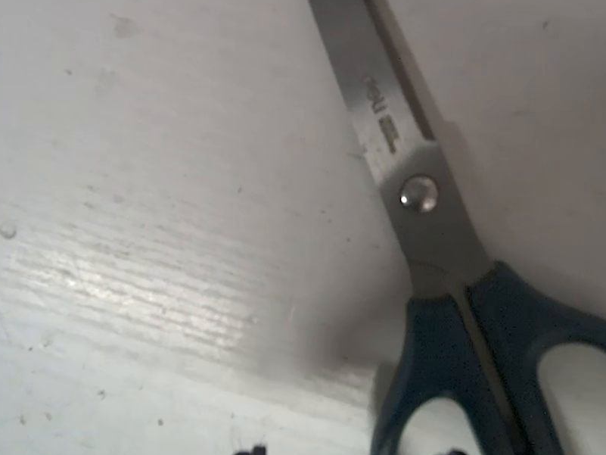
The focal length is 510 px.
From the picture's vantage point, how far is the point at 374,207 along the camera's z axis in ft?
0.333

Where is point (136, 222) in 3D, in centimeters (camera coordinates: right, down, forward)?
(-3.3, -0.1, 10.6)

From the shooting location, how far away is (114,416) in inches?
4.76

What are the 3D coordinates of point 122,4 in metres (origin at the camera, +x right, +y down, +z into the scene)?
(-0.033, -0.038, 0.093)

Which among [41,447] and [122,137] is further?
[41,447]

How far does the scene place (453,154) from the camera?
0.318 feet

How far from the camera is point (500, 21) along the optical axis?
0.291 ft

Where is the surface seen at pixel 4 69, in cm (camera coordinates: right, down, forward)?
(-5.6, -2.8, 9.9)

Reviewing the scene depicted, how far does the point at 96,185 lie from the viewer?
10.4 cm

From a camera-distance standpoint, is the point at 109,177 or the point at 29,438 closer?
the point at 109,177

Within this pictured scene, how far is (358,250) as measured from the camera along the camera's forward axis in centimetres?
10.5

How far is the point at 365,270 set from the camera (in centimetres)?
10.6

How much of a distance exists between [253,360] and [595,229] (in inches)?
3.00

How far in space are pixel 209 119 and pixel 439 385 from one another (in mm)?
69

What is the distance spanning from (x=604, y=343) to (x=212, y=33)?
98 mm

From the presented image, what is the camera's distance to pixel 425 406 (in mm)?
115

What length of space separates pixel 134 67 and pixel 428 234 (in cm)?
6.4

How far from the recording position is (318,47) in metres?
0.093

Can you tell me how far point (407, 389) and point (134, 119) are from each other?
75mm

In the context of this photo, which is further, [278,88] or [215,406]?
[215,406]

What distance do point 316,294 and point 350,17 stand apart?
5.2 cm
